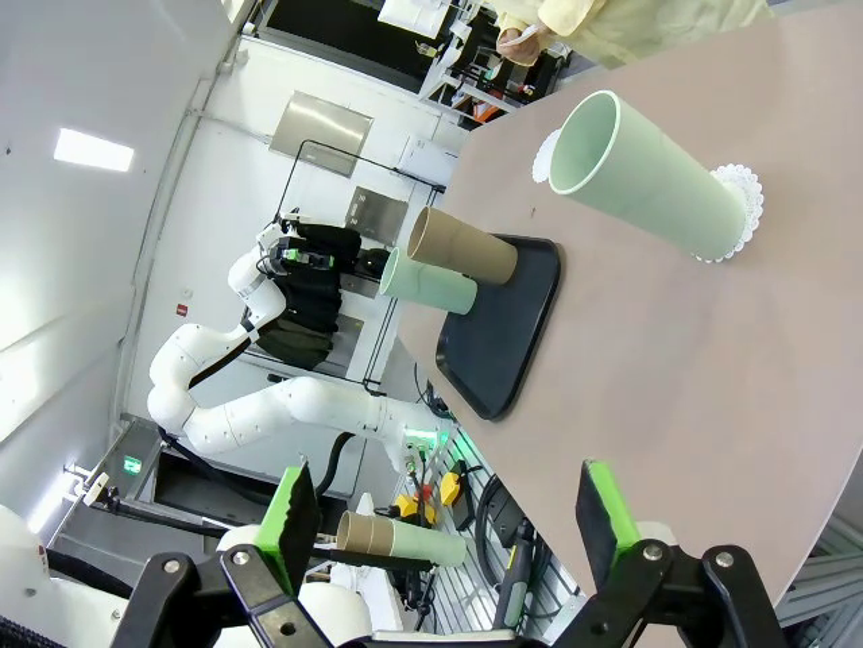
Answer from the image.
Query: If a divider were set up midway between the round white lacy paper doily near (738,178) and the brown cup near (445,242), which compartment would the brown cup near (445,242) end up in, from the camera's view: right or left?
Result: left
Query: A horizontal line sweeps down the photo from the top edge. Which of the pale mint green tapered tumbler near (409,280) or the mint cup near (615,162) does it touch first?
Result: the mint cup
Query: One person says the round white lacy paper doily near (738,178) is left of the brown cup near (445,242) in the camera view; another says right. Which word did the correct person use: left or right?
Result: right
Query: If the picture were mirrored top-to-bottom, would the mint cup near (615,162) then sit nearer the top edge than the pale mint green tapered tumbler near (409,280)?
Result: no
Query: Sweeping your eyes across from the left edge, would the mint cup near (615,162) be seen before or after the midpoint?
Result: after
